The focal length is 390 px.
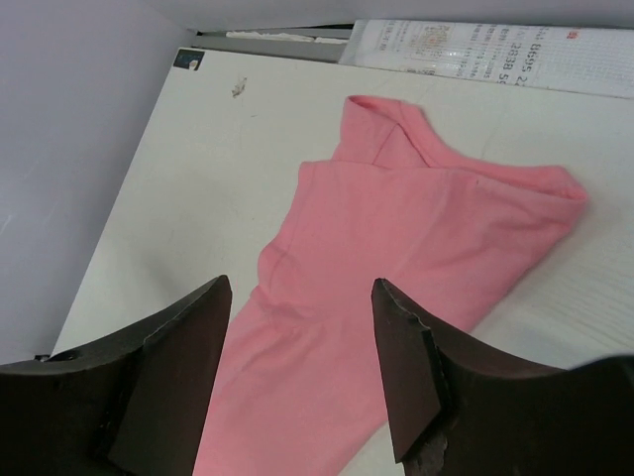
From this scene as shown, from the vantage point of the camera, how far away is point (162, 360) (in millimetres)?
85

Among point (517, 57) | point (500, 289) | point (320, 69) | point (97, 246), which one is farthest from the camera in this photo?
point (97, 246)

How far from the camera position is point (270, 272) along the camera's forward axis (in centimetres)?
41.0

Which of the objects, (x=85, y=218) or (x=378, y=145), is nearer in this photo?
(x=378, y=145)

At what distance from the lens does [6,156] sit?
0.654 meters

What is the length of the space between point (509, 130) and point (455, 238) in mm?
88

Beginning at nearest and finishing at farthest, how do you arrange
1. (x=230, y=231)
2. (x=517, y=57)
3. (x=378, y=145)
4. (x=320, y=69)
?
(x=517, y=57) → (x=378, y=145) → (x=320, y=69) → (x=230, y=231)

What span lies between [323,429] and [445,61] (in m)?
0.333

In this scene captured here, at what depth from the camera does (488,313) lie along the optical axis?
0.861 ft

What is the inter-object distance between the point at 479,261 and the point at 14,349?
3.019 feet

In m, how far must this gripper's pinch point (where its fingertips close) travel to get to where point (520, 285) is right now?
0.175

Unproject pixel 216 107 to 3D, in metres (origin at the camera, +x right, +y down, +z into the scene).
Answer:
(-0.150, -0.202, 0.575)

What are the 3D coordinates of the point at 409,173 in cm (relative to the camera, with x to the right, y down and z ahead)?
(7.7, -5.9, 32.2)

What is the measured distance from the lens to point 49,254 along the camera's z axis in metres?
0.756

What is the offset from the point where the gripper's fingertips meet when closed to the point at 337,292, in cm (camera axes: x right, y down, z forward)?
(2.4, 2.7, 20.0)

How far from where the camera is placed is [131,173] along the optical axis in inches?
28.87

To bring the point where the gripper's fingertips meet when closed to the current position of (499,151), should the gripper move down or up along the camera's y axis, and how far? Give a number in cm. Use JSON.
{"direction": "up", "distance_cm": 8.5}

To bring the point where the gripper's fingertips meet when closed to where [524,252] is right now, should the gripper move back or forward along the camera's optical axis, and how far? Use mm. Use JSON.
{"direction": "forward", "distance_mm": 102}

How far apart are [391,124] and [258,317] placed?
231mm

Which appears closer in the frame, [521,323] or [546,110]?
[521,323]

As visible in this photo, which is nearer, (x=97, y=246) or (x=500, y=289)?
(x=500, y=289)

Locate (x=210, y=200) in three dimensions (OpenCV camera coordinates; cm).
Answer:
(-14.5, -5.8, 52.6)

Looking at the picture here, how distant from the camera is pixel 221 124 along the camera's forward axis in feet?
1.820

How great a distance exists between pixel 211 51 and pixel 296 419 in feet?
1.882

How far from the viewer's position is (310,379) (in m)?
0.346

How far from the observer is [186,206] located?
1.854 feet

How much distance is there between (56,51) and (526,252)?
764 millimetres
